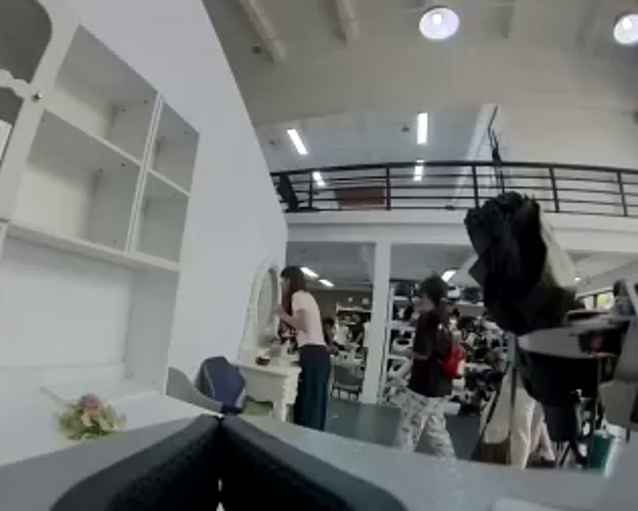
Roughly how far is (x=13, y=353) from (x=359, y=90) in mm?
4516

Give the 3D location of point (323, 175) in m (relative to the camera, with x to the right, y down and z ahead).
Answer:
(0.095, -1.293, 5.018)

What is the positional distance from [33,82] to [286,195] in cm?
450.3

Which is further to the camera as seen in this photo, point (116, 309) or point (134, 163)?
point (116, 309)

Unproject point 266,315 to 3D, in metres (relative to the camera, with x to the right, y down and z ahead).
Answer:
(-0.401, 0.473, 2.375)

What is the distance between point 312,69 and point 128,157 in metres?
4.14

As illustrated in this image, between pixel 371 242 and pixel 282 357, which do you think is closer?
pixel 282 357

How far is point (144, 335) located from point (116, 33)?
3.460 feet

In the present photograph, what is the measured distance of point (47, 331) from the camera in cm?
61.7

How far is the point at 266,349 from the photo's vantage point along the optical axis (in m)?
2.23

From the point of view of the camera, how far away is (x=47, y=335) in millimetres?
617

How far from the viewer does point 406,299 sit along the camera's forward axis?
4.79 metres

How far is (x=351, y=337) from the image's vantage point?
16.590ft

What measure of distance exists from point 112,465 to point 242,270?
1989 millimetres

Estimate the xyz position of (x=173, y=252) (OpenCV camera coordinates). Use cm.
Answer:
(-47.6, -1.3, 93.1)

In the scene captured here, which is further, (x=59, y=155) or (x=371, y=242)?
(x=371, y=242)

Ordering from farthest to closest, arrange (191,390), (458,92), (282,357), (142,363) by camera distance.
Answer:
(458,92) > (282,357) > (191,390) > (142,363)

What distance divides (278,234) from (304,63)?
112.14 inches

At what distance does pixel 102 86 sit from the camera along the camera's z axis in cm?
66.0

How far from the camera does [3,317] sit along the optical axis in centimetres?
48.3

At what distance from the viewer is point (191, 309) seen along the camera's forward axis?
139.6 centimetres

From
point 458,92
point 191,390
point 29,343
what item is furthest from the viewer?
point 458,92

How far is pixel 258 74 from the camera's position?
413.8cm
